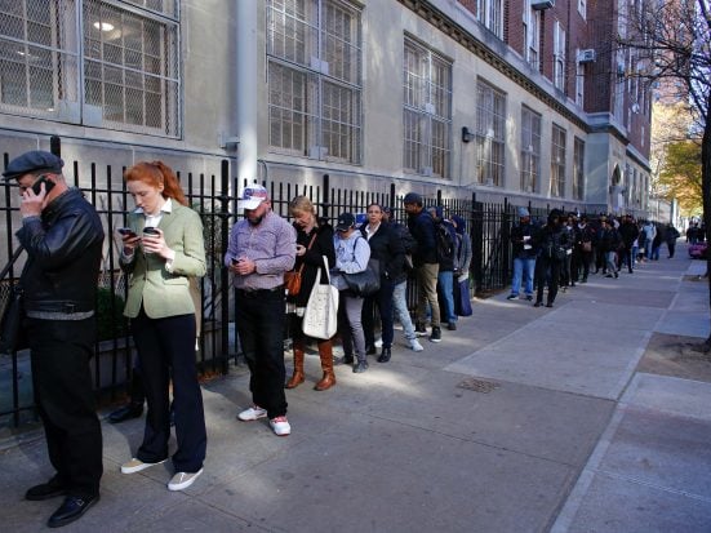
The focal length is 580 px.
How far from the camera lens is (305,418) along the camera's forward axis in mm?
4787

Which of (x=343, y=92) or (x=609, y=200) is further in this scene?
(x=609, y=200)

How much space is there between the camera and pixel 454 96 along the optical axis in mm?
15538

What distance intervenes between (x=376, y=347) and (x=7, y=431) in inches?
160

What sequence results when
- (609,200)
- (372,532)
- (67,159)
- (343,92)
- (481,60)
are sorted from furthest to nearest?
(609,200) > (481,60) > (343,92) > (67,159) > (372,532)

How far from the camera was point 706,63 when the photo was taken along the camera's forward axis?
27.5 feet

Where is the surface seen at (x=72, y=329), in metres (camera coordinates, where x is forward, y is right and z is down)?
(3.12, -1.51, 0.34)

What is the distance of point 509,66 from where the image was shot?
61.9ft

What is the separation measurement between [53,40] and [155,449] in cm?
500

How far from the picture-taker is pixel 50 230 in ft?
9.74

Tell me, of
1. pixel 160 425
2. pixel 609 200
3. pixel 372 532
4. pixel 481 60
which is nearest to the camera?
pixel 372 532

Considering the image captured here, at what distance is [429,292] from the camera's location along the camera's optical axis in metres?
7.85

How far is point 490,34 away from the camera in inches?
681

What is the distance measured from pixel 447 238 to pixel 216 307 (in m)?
3.39

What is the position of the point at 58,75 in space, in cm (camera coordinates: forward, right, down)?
(652, -332, -214)

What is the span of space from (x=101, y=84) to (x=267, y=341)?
443cm

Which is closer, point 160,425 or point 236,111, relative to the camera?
point 160,425

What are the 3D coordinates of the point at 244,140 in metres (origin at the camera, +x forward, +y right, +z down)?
(8.25, -1.57, -1.79)

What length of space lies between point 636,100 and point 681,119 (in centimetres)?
1398

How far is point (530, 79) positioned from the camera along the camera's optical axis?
68.0 ft

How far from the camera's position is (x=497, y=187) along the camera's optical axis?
747 inches

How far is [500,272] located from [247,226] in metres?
10.3

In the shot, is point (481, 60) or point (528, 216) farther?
point (481, 60)
